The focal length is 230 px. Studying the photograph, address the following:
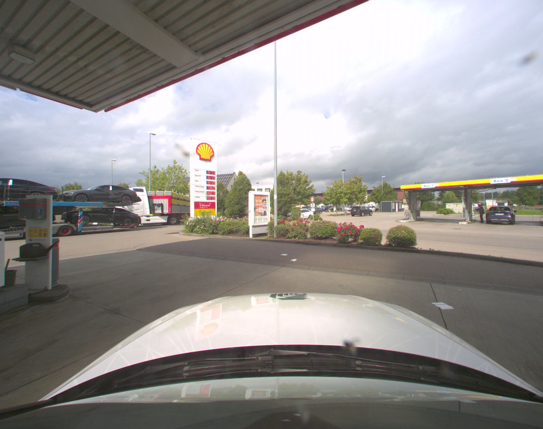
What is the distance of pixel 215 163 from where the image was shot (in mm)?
18543

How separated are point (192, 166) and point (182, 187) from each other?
4782cm

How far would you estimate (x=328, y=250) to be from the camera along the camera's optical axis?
8.34 m

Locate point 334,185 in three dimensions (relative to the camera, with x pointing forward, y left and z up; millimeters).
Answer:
(37616, -10775, 4927)

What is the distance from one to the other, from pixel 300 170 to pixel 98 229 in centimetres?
2439

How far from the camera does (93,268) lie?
22.3 ft

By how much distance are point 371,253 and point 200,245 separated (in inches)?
291

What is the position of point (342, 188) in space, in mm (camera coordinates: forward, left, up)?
(39667, -12760, 4566)

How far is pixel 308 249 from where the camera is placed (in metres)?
8.71

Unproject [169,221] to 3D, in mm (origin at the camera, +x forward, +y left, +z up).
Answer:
(24824, 10811, -655)

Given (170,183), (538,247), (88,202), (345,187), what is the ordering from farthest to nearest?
(170,183)
(345,187)
(88,202)
(538,247)

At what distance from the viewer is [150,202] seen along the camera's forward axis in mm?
24002

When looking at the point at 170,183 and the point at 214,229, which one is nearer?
the point at 214,229

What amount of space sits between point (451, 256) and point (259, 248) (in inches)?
258

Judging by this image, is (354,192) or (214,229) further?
(354,192)

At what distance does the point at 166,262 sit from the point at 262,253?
310cm

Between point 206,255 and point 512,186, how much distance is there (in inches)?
988

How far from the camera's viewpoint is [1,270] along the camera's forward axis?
3741mm

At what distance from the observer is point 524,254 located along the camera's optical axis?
7.32 m

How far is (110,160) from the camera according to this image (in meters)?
48.9

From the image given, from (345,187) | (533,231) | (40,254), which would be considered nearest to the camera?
(40,254)

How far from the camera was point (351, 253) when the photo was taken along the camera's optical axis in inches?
296

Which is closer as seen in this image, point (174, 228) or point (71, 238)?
point (71, 238)
